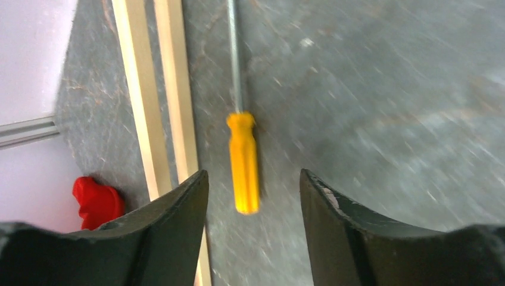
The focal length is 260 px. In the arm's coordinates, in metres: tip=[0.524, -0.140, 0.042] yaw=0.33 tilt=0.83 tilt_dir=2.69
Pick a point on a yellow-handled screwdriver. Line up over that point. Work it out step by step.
Yellow-handled screwdriver: at (240, 119)
Spot straight below the gripper: (276, 162)
Offset right in the picture ≈ -0.019 m
Offset up in the picture ≈ 0.029 m
Picture right, in the arm's axes = (cos(yaw), sin(yaw)) = (cos(0.33), sin(0.33)) = (0.946, 0.324)
Picture up, in the arm's axes = (-sin(yaw), cos(yaw)) = (-0.324, 0.946)
Move = offset right × picture right + offset up × picture up = -0.019 × (0.946, 0.324) + 0.029 × (-0.324, 0.946) = (-0.027, 0.021) m
Goal = tip + move = (0.524, -0.140) + (-0.027, 0.021) = (0.497, -0.119) m
Length of the move = √((-0.027)² + 0.021²) = 0.034 m
Lined up before the move (within 0.02 m)? 0.034 ≥ 0.02, so no
